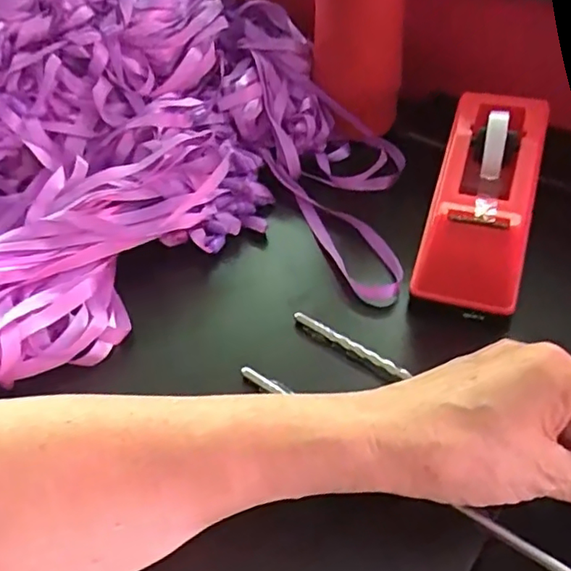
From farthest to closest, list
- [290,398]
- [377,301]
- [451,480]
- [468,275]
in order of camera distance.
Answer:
[377,301] → [468,275] → [290,398] → [451,480]

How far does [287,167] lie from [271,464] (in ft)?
0.921

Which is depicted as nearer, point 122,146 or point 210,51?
point 122,146

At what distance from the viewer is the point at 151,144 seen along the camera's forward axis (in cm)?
41.8

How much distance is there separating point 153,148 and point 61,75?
10.7 centimetres

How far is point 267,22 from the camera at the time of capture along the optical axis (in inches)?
21.79

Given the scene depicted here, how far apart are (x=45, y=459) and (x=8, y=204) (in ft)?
0.859

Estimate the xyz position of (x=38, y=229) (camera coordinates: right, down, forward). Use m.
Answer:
(-0.159, -0.036, 0.371)

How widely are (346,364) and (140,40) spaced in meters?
0.305

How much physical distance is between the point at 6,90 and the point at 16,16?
0.235ft

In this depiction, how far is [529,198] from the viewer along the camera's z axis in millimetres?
350

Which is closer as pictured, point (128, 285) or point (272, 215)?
point (128, 285)

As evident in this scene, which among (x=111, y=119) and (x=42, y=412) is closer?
(x=42, y=412)

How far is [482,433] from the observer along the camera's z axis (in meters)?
0.226

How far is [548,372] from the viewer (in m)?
0.239

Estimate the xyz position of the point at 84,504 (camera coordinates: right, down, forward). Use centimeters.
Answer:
(-7.8, 8.5, 22.3)

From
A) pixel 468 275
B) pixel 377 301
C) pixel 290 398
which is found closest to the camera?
pixel 290 398

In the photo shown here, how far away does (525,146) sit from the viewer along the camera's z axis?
357 millimetres

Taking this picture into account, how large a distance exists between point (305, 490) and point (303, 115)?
30.2 cm

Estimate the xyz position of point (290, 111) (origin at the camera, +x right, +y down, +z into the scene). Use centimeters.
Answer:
(0.4, -14.0, 46.2)

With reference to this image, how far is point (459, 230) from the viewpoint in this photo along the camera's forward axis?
0.313 metres

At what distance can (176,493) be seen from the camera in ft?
0.754

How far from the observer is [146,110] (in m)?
0.429
